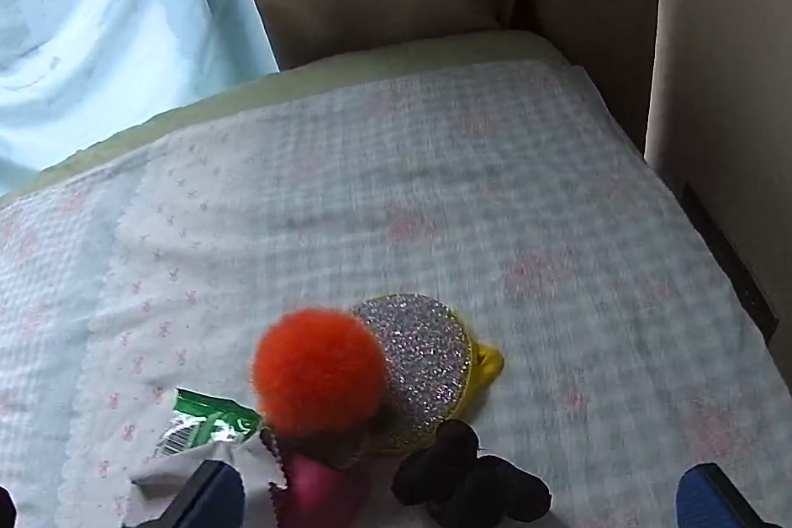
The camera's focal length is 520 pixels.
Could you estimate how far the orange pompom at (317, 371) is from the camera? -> 25.4 cm
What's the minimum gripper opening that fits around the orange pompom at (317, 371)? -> 7.2 cm
